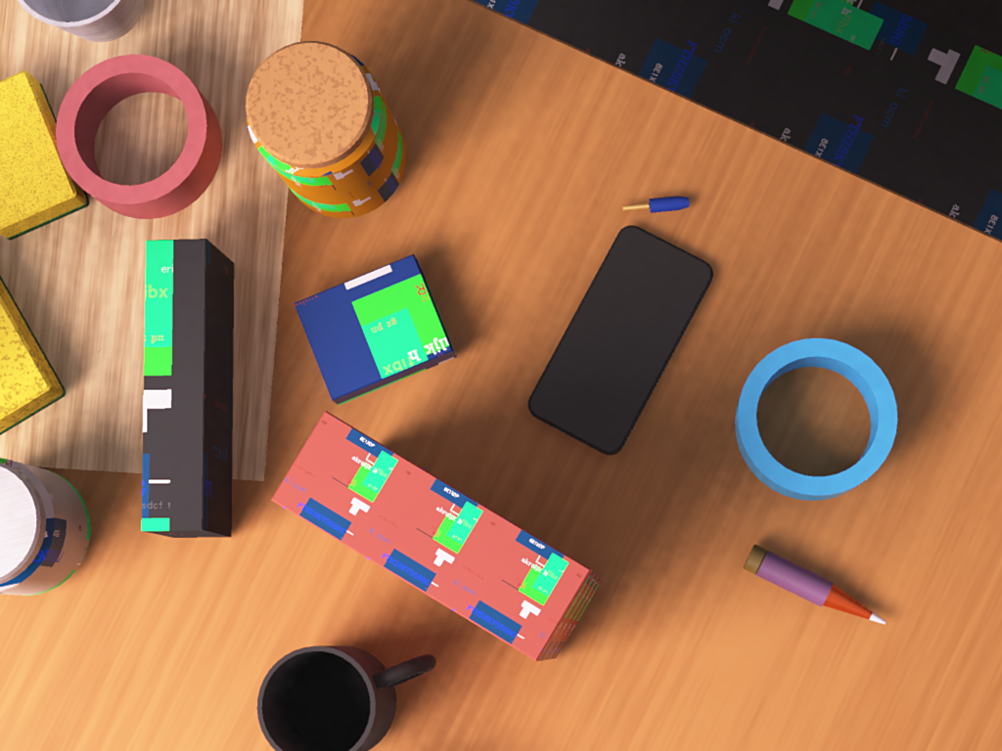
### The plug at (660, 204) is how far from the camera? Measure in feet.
From the lens, the plug at (660, 204) is about 4.4 ft away.

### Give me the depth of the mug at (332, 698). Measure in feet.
Judging by eye, the mug at (332, 698) is 4.3 ft from the camera.

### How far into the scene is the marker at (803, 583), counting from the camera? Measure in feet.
The range from the camera to the marker at (803, 583) is 4.2 ft.

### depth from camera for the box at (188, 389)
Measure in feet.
The box at (188, 389) lies at roughly 4.2 ft from the camera.

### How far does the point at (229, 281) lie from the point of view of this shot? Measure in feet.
The point at (229, 281) lies at roughly 4.4 ft from the camera.

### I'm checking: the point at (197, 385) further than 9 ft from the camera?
no

